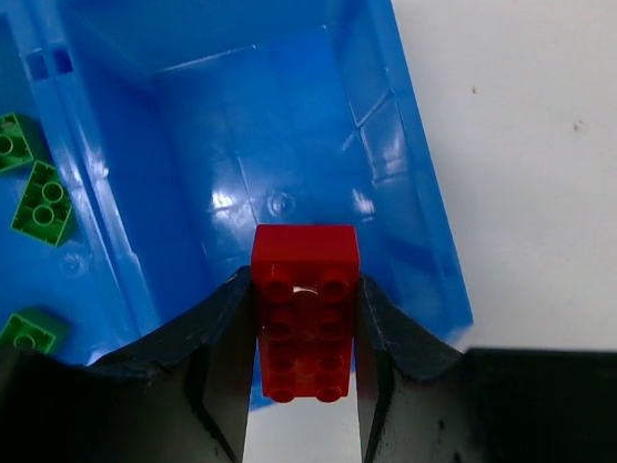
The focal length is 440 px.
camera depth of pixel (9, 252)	11.9in
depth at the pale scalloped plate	Not in view
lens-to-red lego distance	5.2in
